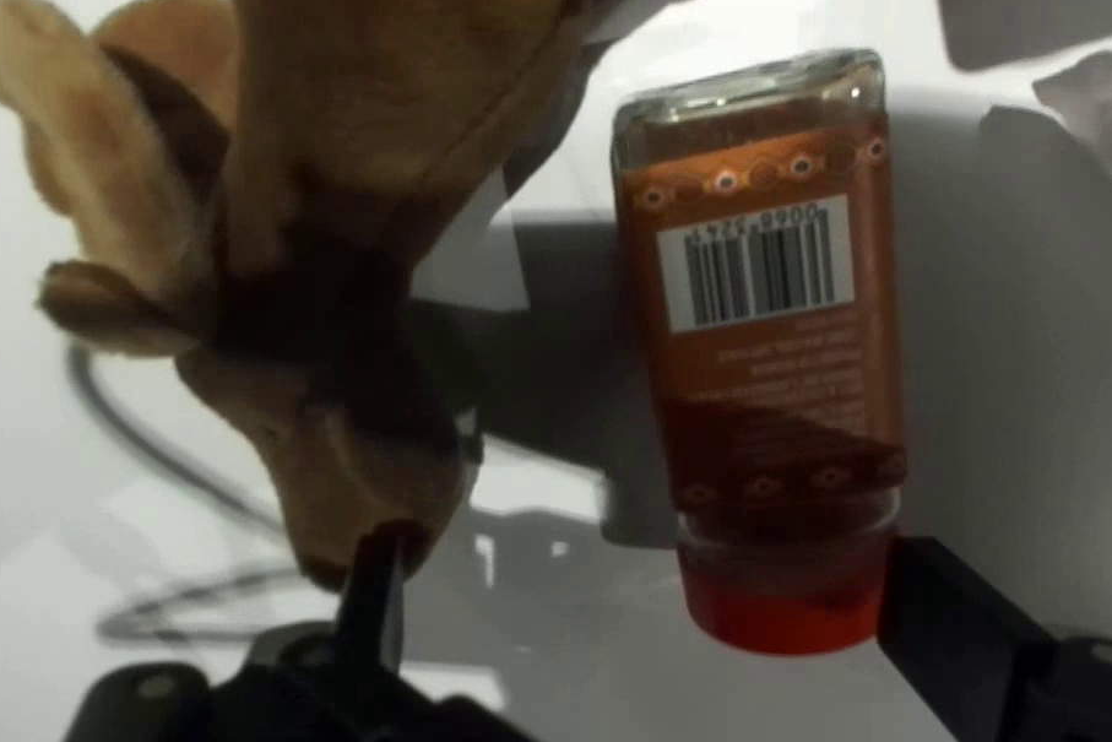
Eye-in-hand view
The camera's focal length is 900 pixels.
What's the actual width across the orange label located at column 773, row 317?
approximately 4.1 centimeters
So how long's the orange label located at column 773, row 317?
approximately 6.2 centimeters
